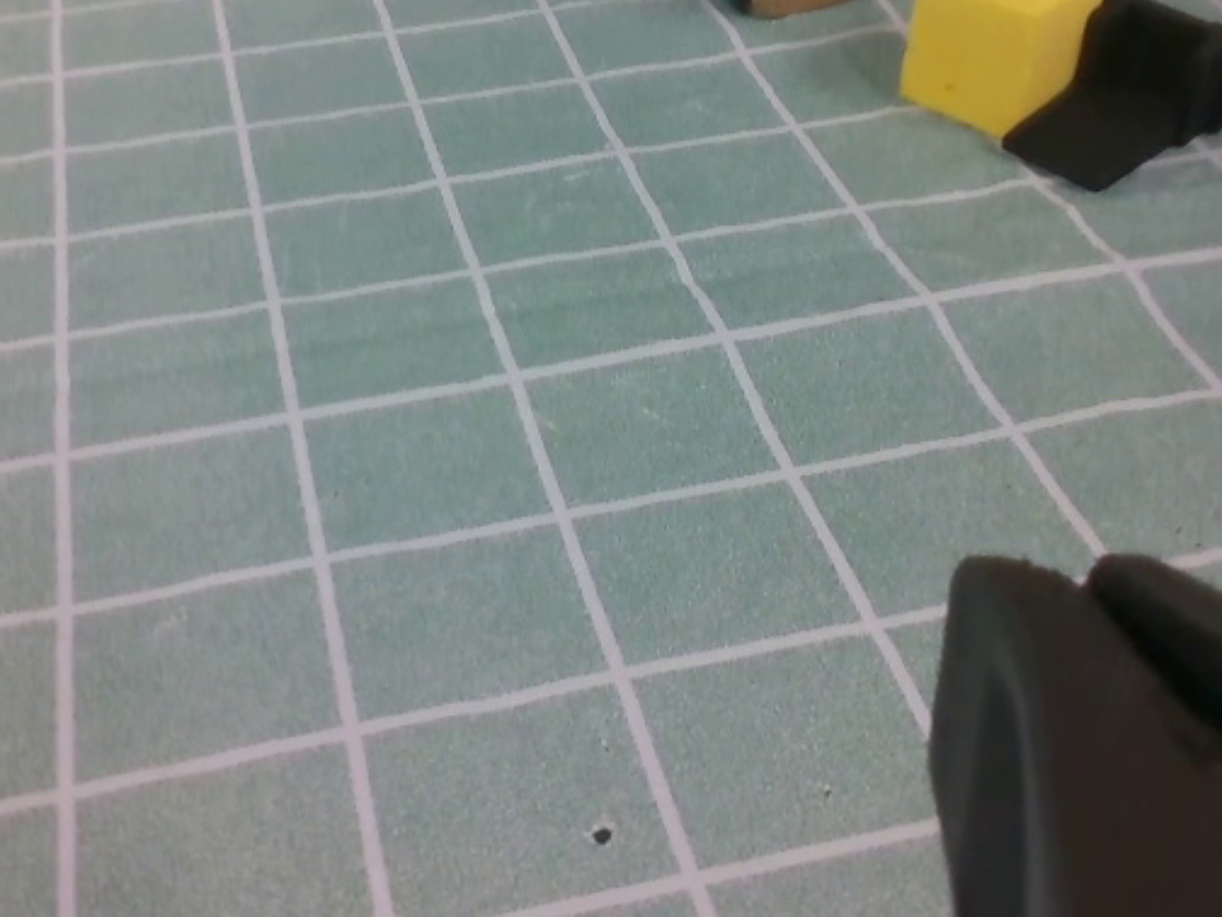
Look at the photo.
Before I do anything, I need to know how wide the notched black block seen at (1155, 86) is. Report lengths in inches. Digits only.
1.4
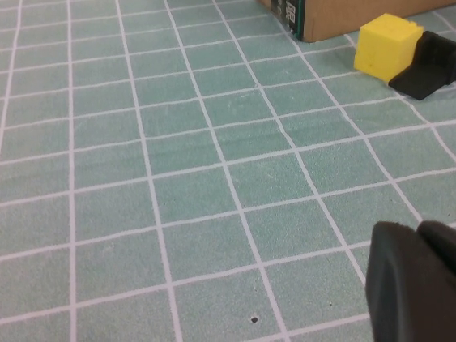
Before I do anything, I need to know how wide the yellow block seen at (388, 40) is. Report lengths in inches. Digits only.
1.7
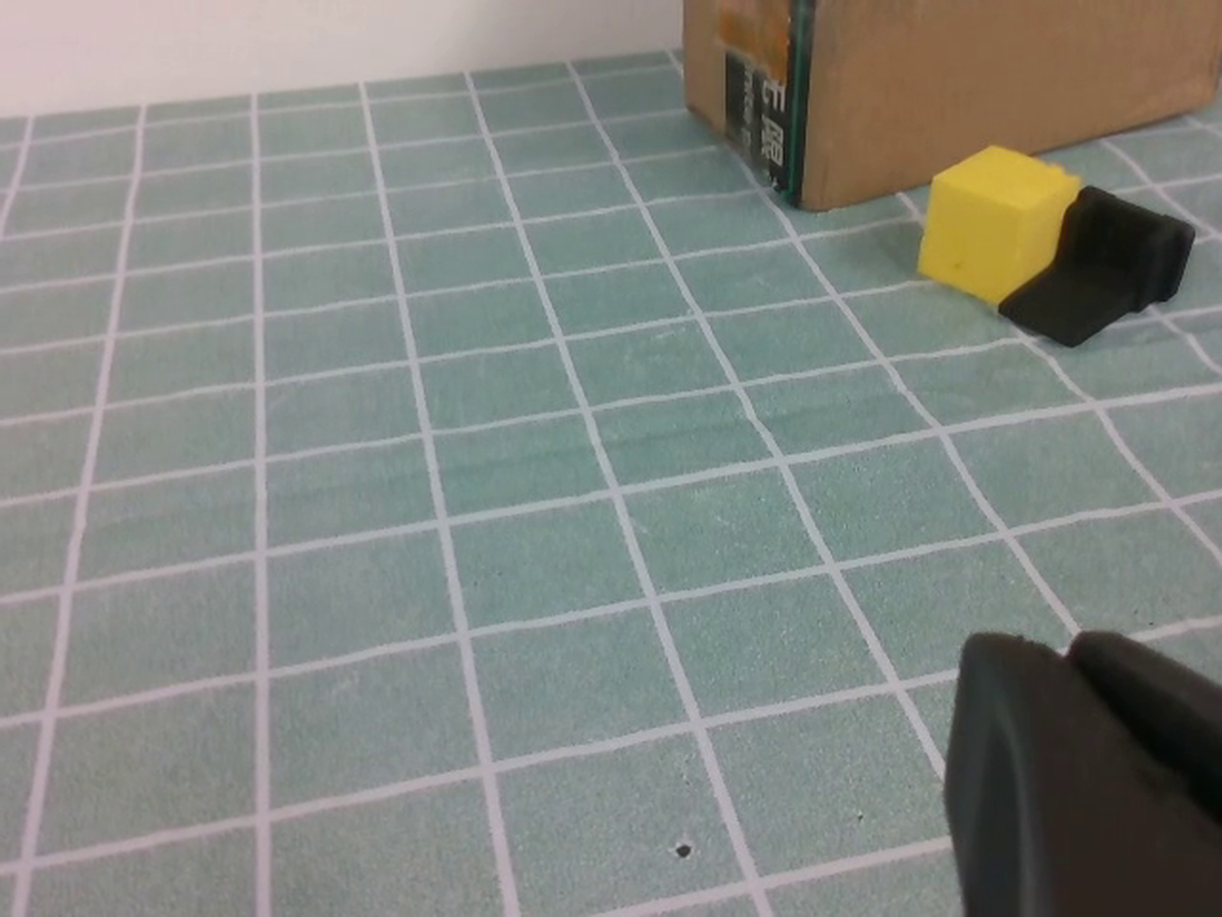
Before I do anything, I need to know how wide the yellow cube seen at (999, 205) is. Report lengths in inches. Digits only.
1.8
